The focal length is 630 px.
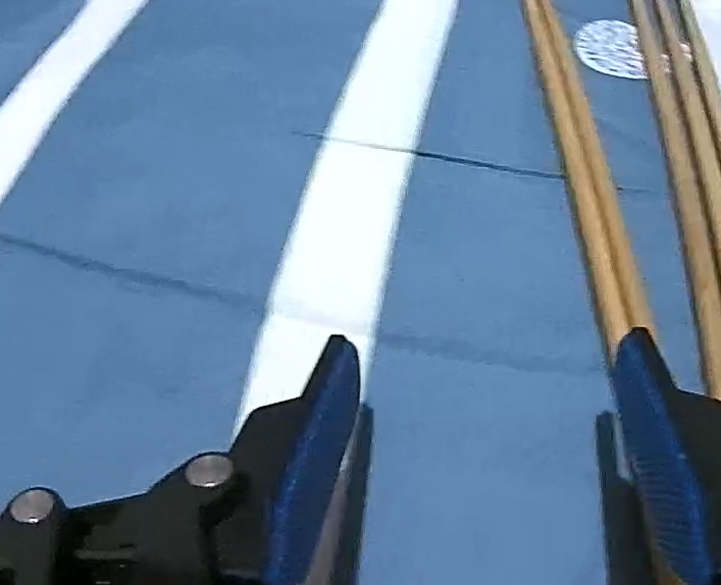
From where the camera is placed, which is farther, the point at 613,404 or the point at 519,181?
the point at 519,181

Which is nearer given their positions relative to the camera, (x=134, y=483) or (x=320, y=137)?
(x=134, y=483)

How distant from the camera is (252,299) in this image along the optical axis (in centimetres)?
16.9

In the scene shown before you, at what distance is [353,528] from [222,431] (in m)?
0.039

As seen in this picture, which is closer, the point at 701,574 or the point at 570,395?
the point at 701,574

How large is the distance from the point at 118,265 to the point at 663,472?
0.496 feet

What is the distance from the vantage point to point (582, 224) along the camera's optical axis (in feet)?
0.567

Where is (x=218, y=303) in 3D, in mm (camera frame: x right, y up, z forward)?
(-39, -4, 169)

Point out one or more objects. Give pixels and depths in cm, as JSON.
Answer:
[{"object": "blue striped tablecloth", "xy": [105, 179], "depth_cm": 19.3}]

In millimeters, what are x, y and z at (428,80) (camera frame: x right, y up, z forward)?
(23, 74, 210)

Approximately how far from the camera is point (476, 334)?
160mm

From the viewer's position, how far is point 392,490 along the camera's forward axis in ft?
0.462

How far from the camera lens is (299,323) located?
164mm

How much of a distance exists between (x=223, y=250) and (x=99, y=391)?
0.177ft

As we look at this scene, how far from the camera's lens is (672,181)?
182mm

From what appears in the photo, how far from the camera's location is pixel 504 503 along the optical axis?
137mm

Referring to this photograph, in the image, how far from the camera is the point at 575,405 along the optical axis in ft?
0.486

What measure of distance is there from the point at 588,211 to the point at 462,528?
97mm
